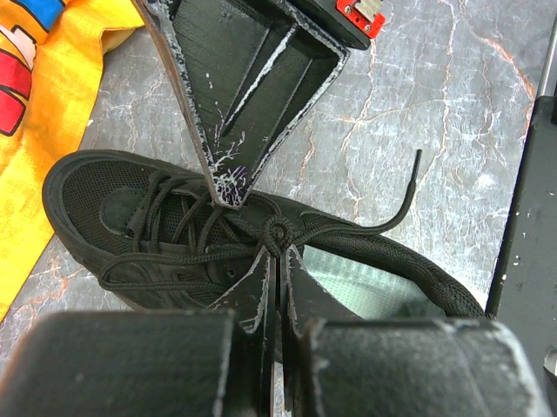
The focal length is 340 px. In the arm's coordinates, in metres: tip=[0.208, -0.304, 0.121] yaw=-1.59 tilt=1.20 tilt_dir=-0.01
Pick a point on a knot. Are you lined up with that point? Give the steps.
Knot: pixel (277, 234)
Spot straight below the gripper: (285, 281)
Offset right in the image ≈ -0.001 m
Offset up in the image ≈ 0.009 m
Image right, in the arm's axes = (cos(yaw), sin(yaw)) = (cos(-1.59), sin(-1.59)) = (-0.019, -1.000)
Image up, in the arm's axes = (-sin(yaw), cos(yaw)) = (1.000, -0.019)
Move = offset right * image right + offset up * image up = -0.001 * (-0.019, -1.000) + 0.009 * (1.000, -0.019) = (0.009, 0.001) m
Target = tip + move = (0.208, -0.304) + (0.009, 0.001) = (0.217, -0.303) m
Length of the move = sqrt(0.009^2 + 0.001^2) = 0.009 m
Lined up (within 0.02 m)? 0.009 < 0.02, so yes
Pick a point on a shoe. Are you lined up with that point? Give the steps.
Shoe: pixel (136, 217)
Spot straight below the gripper: (285, 281)
Offset right in the image ≈ -0.083 m
Offset up in the image ≈ 0.027 m
Image right, in the arm's axes = (cos(yaw), sin(yaw)) = (cos(-1.59), sin(-1.59)) = (-0.019, -1.000)
Image up, in the arm's axes = (-sin(yaw), cos(yaw)) = (1.000, -0.019)
Move = offset right * image right + offset up * image up = -0.083 * (-0.019, -1.000) + 0.027 * (1.000, -0.019) = (0.029, 0.082) m
Target = tip + move = (0.208, -0.304) + (0.029, 0.082) = (0.237, -0.222) m
Length of the move = sqrt(0.029^2 + 0.082^2) = 0.087 m
Lined up (within 0.02 m)? 0.087 >= 0.02, so no
